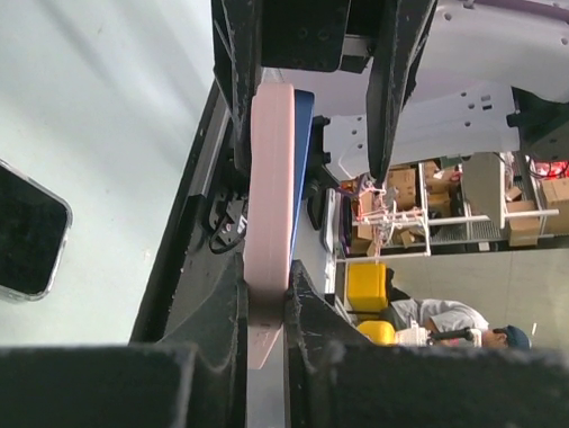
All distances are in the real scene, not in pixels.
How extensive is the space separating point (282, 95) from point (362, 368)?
0.343 feet

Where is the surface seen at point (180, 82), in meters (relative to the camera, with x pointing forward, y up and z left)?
(0.500, 0.151, 0.120)

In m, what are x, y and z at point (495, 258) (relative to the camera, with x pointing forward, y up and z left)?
(4.460, -0.447, -2.123)

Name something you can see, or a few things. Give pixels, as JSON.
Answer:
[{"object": "blue phone", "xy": [298, 162]}]

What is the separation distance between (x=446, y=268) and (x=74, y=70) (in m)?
4.721

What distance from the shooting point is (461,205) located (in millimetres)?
4388

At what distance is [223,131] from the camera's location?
0.580 metres

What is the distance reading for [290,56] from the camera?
20.9 cm

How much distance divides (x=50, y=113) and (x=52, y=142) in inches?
0.87

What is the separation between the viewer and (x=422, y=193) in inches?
167.75

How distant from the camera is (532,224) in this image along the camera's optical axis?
4210 mm

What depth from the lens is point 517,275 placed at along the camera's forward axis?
176.70 inches

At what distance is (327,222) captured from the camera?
101.7 centimetres

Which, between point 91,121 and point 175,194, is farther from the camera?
point 175,194

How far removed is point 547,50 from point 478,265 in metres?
4.620

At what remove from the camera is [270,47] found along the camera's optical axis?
0.673ft

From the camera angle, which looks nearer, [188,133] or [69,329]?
[69,329]

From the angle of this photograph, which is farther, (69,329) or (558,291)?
(558,291)
